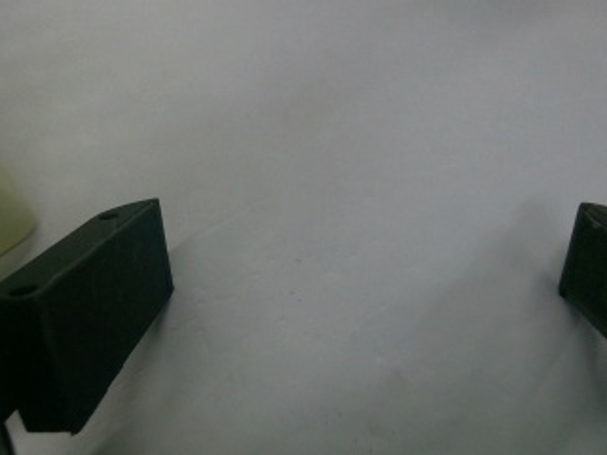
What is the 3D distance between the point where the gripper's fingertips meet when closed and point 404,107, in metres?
0.039

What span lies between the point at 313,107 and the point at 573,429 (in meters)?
0.101

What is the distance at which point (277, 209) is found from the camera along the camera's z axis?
10.6cm

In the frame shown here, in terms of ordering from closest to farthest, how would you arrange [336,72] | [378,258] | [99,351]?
[99,351], [378,258], [336,72]

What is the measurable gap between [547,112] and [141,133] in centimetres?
11.7

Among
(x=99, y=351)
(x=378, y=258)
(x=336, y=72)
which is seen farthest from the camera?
(x=336, y=72)

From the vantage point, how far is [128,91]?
0.124 m

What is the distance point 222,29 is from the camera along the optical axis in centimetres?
13.3

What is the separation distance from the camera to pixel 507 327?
9.1cm

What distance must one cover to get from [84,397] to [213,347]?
0.031m

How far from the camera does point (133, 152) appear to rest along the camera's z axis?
0.116 metres

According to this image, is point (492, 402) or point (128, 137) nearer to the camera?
point (492, 402)

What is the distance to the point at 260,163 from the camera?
0.112m

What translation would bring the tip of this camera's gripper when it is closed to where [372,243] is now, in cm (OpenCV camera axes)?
(-0.3, 0.2, -0.9)

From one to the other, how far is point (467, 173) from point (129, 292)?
0.085 m

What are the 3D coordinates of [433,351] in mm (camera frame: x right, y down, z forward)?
(29, 28, 89)

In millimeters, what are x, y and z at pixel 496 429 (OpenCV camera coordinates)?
(40, 42, 82)

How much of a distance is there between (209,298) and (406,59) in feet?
0.299

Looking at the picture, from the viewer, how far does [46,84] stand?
127 mm

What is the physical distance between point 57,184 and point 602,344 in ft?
0.457

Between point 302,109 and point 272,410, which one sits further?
point 302,109

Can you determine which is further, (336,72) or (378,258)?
(336,72)

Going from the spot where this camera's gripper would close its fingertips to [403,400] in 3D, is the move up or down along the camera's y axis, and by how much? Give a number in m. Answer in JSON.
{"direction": "down", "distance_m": 0.035}

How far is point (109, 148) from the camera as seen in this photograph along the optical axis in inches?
4.59

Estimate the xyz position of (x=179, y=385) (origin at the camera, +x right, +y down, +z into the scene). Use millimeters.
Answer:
(-26, 34, 90)

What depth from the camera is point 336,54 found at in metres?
0.127

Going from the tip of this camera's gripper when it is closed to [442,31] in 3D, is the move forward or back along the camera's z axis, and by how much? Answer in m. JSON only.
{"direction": "forward", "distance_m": 0.019}
